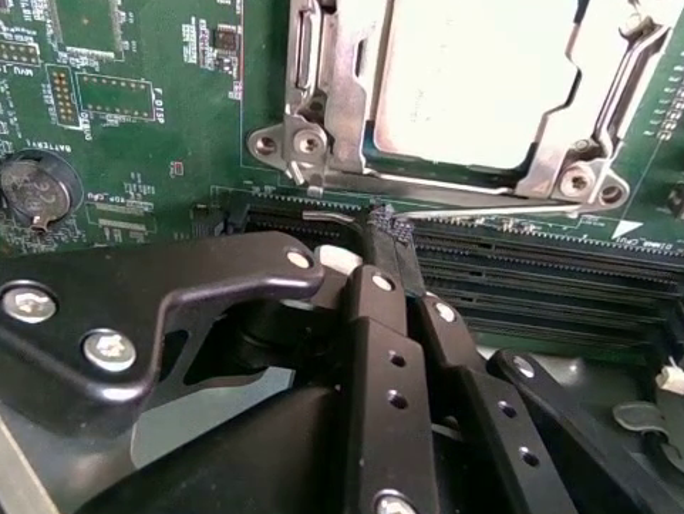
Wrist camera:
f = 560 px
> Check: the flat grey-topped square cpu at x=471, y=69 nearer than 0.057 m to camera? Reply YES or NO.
NO
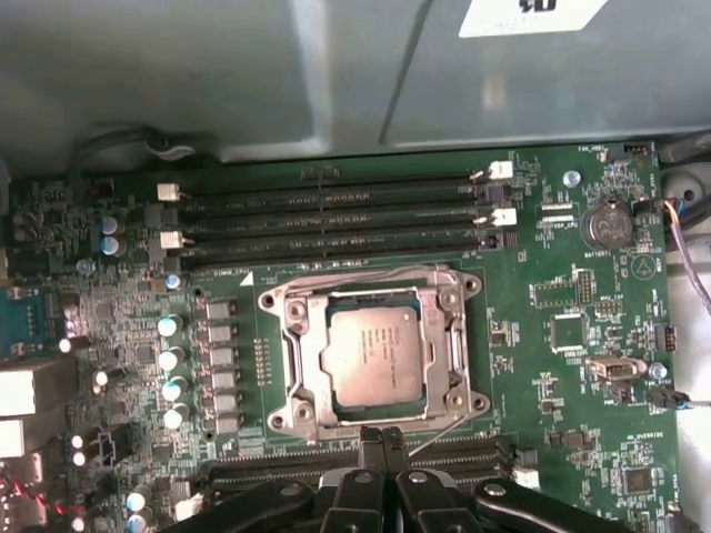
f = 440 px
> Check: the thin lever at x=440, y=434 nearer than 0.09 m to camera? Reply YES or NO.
NO
